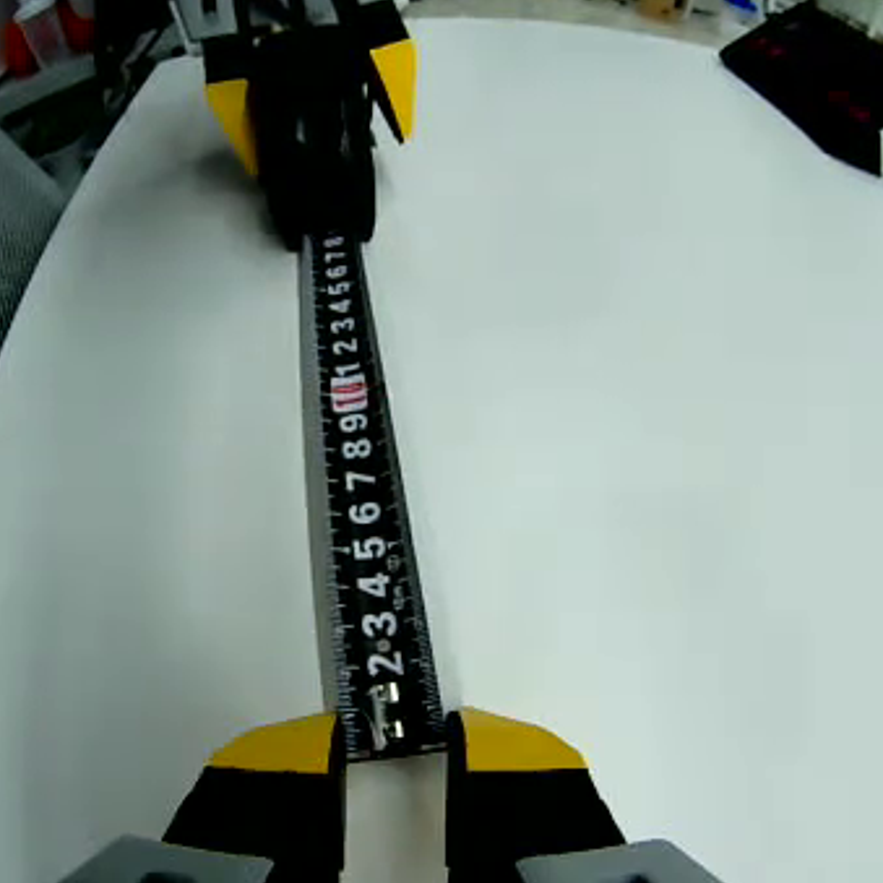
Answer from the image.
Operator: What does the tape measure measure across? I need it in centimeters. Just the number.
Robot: 2.3
